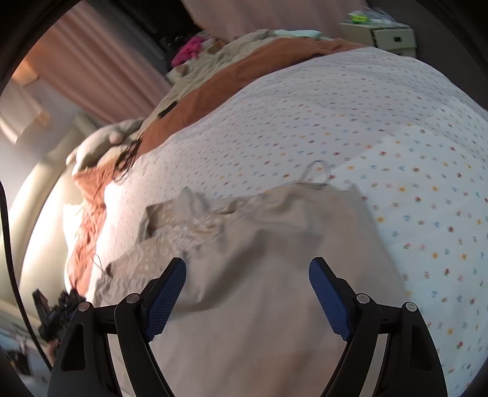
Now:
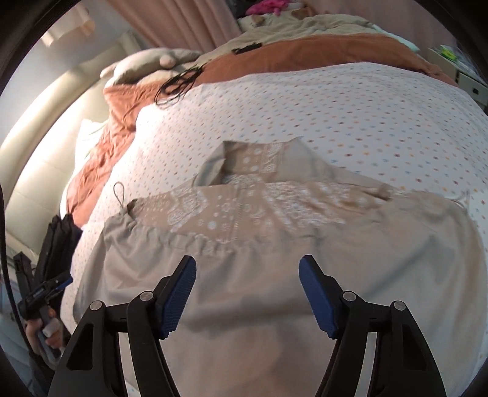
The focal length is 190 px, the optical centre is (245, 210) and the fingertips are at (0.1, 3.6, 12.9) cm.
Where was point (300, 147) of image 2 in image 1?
[185, 195]
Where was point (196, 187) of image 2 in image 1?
[137, 244]
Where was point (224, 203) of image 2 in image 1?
[150, 251]
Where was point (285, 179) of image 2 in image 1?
[178, 223]
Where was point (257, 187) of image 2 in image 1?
[165, 234]
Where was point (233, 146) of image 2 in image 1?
[154, 208]
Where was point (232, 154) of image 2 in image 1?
[155, 214]
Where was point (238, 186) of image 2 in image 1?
[156, 237]
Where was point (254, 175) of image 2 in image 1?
[167, 225]
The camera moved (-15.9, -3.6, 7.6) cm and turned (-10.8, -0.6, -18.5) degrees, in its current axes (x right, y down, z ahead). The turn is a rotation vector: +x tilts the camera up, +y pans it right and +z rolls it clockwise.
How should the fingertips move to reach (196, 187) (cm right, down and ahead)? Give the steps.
Match in image 1: (137, 244)
Lens distortion: too large to triangulate
Estimated depth ≈ 29.5 cm
Right of the camera ≈ -8.0 cm
Down from the camera ≈ -3.8 cm
From the fingertips = (right, down, depth) - fingertips = (-8.0, -3.8, 29.5) - (0.1, 3.6, 12.9) = (-8.1, -7.4, 16.6) cm
Between the fingers? no
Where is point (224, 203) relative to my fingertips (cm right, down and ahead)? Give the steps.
Match in image 1: (150, 251)
Lens distortion: too large to triangulate
Estimated depth ≈ 26.3 cm
Right of the camera = (x - centre x) * depth / focal length = (224 - 245) * 26.3 / 190 = -2.9 cm
Down from the camera = (y - centre y) * depth / focal length = (203 - 210) * 26.3 / 190 = -1.0 cm
From the fingertips = (right, down, depth) - fingertips = (-2.9, -1.0, 26.3) - (0.1, 3.6, 12.9) = (-3.0, -4.6, 13.4) cm
Between the fingers? no
